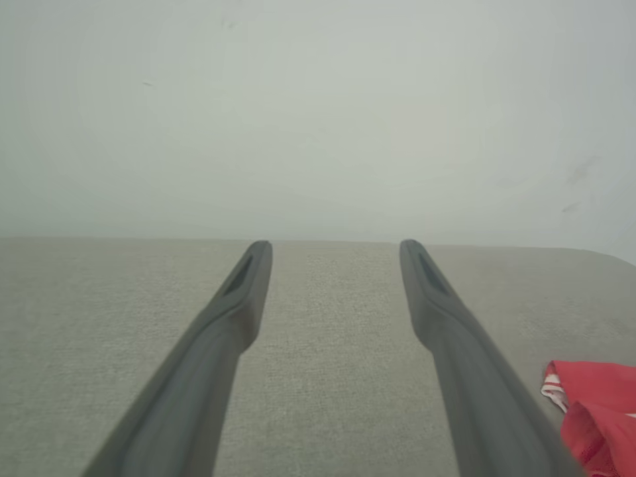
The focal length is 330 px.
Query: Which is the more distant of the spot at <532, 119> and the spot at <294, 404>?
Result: Between the spot at <532, 119> and the spot at <294, 404>, the object deeper in the scene is the spot at <532, 119>.
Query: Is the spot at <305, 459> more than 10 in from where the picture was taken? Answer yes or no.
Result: No
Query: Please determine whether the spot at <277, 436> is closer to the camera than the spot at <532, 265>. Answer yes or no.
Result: Yes
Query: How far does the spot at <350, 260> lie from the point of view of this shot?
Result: The spot at <350, 260> is at a depth of 16.2 in.
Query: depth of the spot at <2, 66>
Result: The range from the camera to the spot at <2, 66> is 17.1 in.
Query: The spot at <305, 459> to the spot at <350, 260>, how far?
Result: The spot at <350, 260> lies at a distance from the spot at <305, 459> of about 9.5 in.
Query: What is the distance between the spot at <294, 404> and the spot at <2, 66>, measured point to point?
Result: Going straight from the spot at <294, 404> to the spot at <2, 66> covers 22.4 in.
